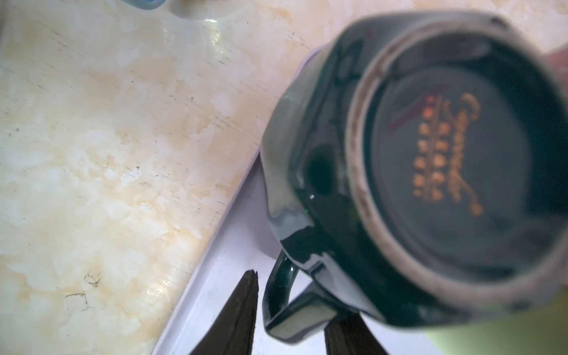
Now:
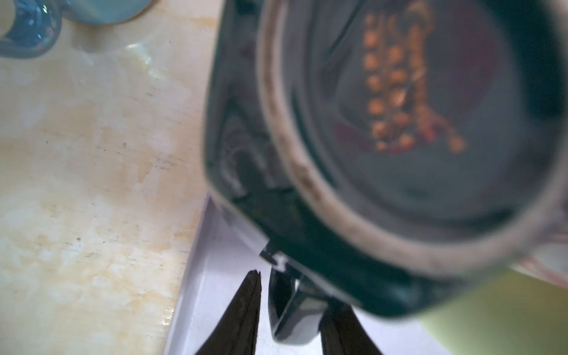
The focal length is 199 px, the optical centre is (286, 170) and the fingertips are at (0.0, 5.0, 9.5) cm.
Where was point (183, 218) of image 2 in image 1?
[226, 174]
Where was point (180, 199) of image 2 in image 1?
[227, 157]
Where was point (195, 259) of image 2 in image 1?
[230, 211]
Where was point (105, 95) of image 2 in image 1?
[186, 54]
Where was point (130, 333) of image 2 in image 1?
[160, 260]
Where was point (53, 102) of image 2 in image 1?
[144, 50]
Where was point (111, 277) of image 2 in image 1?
[155, 207]
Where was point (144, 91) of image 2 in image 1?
[217, 58]
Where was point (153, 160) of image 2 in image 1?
[212, 117]
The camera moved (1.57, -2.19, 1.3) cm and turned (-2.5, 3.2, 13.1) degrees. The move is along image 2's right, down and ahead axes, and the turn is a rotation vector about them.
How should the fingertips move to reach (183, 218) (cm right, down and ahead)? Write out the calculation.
Match in image 1: (226, 174)
Lens distortion: small, but non-square pixels can throw off triangulation
Depth ≈ 12.6 cm
Right of the camera = (x - centre x) * depth / focal length = (183 - 286) * 12.6 / 199 = -6.5 cm
Down from the camera = (y - centre y) * depth / focal length = (218 - 170) * 12.6 / 199 = 3.0 cm
From the fingertips = (right, down, depth) - fingertips = (-6.5, 3.0, 12.6) - (0.0, 5.0, 9.5) = (-6.5, -2.0, 3.1) cm
Between the fingers? no
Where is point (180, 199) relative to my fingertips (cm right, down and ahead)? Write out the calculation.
Match in image 1: (227, 157)
Lens distortion: small
Corrected for the turn = (227, 157) rotated by (2.5, -3.2, -13.1) degrees = (212, 163)
Disparity in y = 163 - 199 = -36 px
Pixels from centre = 163 - 170 = -7 px
Depth = (focal length * move down - pixels from centre * move ahead) / disparity = (199 * (-2.19) - (-7) * 1.3) / (-36) = (-435.81 - (-9.1)) / (-36) = -426.71 / (-36) = 11.9 cm
Right of the camera = (x - centre x) * depth / focal length = (180 - 286) * 11.9 / 199 = -6.3 cm
Down from the camera = (y - centre y) * depth / focal length = (199 - 170) * 11.9 / 199 = 1.7 cm
From the fingertips = (right, down, depth) - fingertips = (-6.3, 1.7, 11.9) - (0.0, 5.0, 9.5) = (-6.3, -3.3, 2.4) cm
Between the fingers? no
